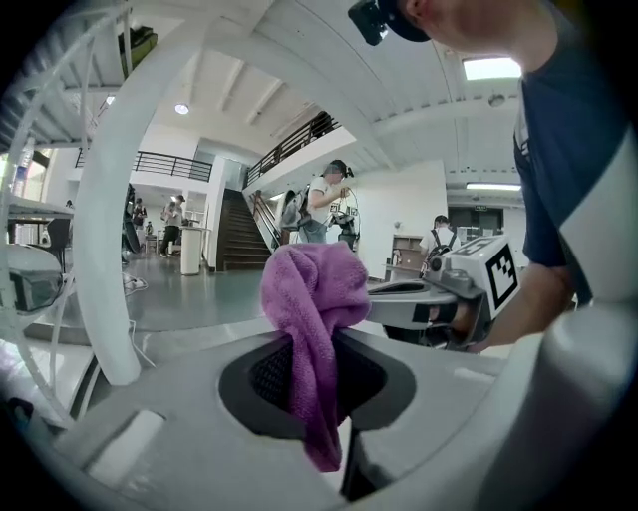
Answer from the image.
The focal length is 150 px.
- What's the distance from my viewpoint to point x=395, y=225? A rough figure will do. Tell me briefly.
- Measured from the camera, point x=395, y=225 is 2.7 m away.
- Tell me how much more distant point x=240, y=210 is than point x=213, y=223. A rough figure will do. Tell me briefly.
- Behind point x=213, y=223, at a greater camera distance, sits point x=240, y=210, by 2.3 m.
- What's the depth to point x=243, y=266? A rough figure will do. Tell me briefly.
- The range from the camera to point x=243, y=266 is 2.9 m.
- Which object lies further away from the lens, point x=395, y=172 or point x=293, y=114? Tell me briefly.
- Of point x=395, y=172 and point x=293, y=114, the one sitting further away is point x=293, y=114.
